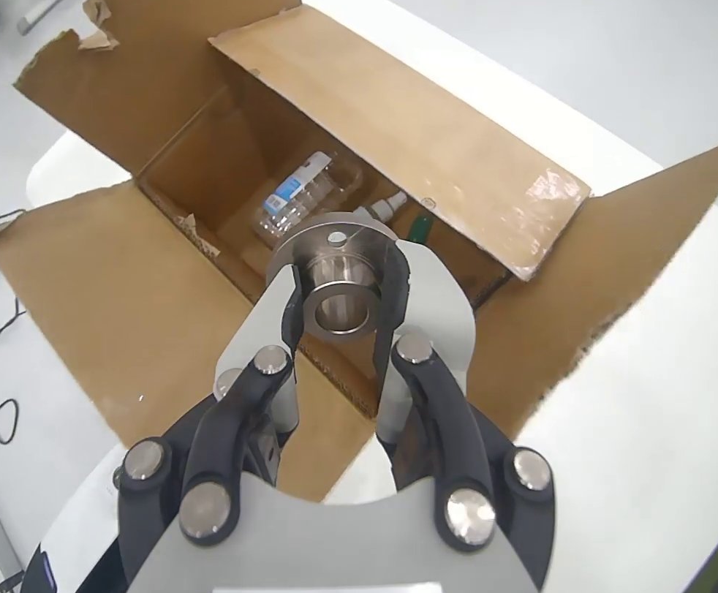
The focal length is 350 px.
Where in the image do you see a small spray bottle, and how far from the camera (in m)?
[390,205], 0.411 m

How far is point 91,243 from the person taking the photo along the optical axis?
248 mm

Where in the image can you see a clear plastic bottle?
(303, 193)

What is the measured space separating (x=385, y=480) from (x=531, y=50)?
141.3cm

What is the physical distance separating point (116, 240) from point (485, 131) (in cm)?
29.9

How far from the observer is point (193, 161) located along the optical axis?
33.9 centimetres

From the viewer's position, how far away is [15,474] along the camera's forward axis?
1.038 meters

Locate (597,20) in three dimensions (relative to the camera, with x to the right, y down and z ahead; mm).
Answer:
(858, -985, 1132)

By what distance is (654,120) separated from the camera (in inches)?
42.11

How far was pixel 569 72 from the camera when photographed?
1114mm

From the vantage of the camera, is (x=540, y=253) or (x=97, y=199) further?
(x=97, y=199)

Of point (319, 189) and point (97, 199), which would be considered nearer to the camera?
point (97, 199)

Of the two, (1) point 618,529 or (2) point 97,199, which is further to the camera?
(1) point 618,529

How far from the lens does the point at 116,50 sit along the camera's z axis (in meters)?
0.220

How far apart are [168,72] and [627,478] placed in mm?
591

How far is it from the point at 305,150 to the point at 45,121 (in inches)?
60.07

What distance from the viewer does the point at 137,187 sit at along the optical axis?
30.0cm

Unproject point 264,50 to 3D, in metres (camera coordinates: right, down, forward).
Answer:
(-0.079, -0.203, 0.267)

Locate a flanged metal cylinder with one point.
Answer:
[331,242]

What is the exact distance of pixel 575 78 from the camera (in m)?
1.110
